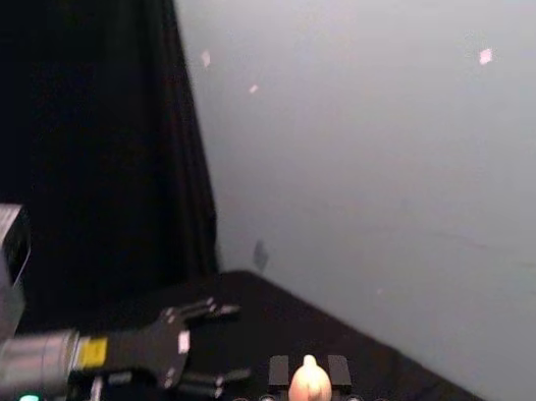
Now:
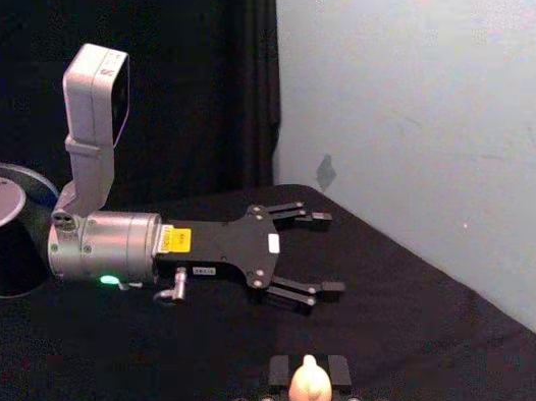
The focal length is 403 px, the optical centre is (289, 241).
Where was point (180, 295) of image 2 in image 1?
out of view
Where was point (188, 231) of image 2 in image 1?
[103, 342]
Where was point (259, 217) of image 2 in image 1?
[171, 319]
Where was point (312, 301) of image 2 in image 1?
[219, 393]
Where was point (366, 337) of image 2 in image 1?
out of view
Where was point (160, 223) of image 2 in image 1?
[77, 338]
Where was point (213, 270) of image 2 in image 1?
[129, 374]
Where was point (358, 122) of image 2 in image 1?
[278, 209]
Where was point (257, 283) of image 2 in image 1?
[167, 383]
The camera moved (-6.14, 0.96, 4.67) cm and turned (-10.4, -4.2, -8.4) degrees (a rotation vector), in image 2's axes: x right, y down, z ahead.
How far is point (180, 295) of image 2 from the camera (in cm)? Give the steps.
In image 1: out of view, so can't triangulate
Depth ≈ 29.5 cm
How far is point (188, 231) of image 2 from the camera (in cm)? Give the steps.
In image 1: (103, 342)
Lens distortion: small
Corrected for the turn = (103, 342) rotated by (10.4, 4.2, 8.4) degrees = (135, 241)
Disparity in x = 135 - 188 = -53 px
Pixels from centre = 135 - 289 = -154 px
Depth = (focal length × move right - pixels from centre × move ahead) / disparity = (403 × (-6.14) - (-154) × 4.67) / (-53) = (-2474.42 - (-719.18)) / (-53) = -1755.24 / (-53) = 33.1 cm
